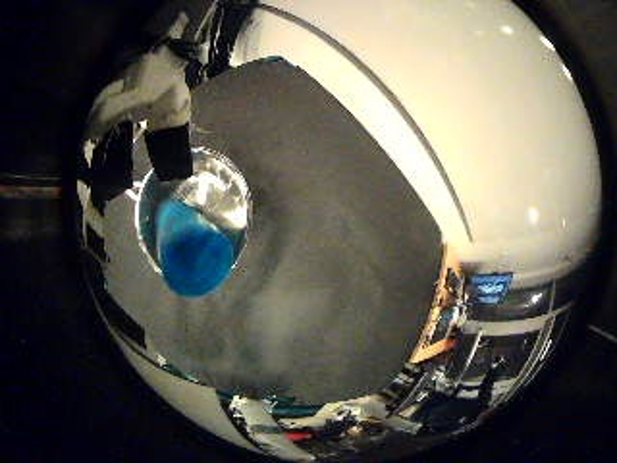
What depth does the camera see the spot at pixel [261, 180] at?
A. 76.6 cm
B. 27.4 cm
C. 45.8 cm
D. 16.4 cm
B.
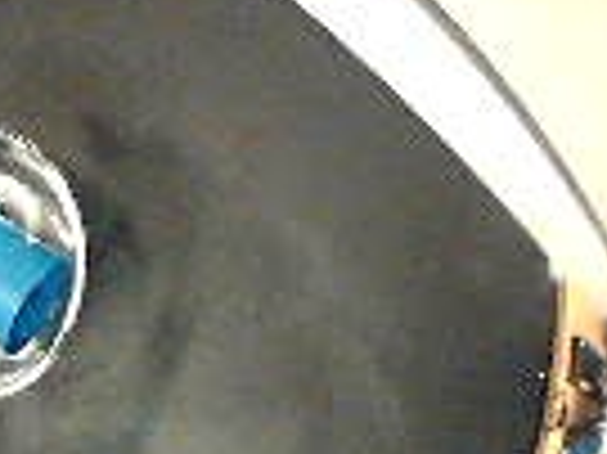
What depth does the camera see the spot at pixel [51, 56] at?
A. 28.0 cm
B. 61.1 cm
A.
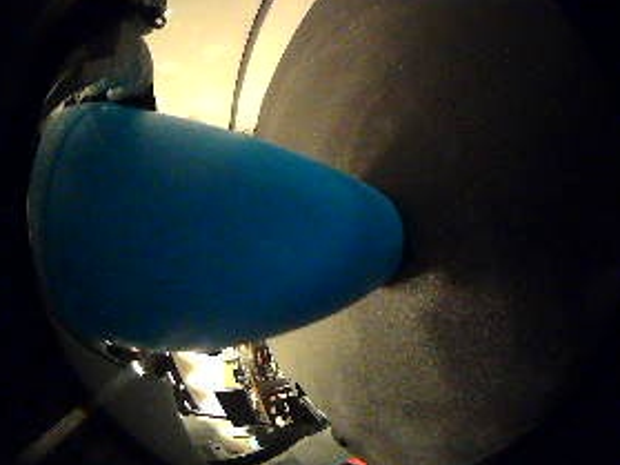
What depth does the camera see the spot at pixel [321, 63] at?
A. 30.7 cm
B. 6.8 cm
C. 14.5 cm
C.
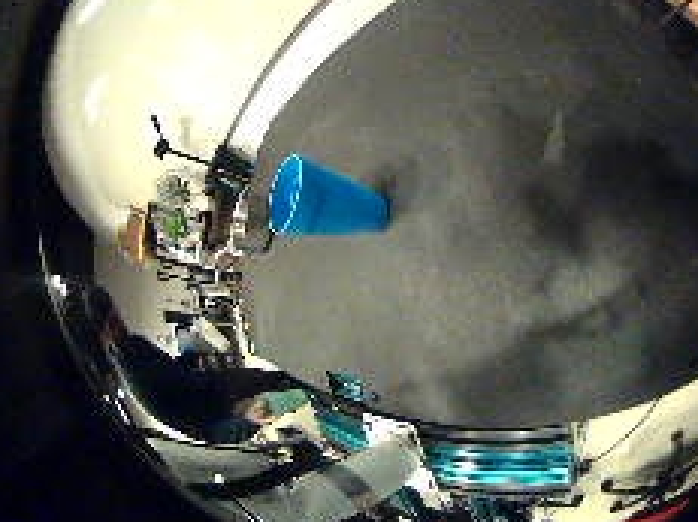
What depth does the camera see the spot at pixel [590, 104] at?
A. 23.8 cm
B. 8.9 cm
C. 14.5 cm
B.
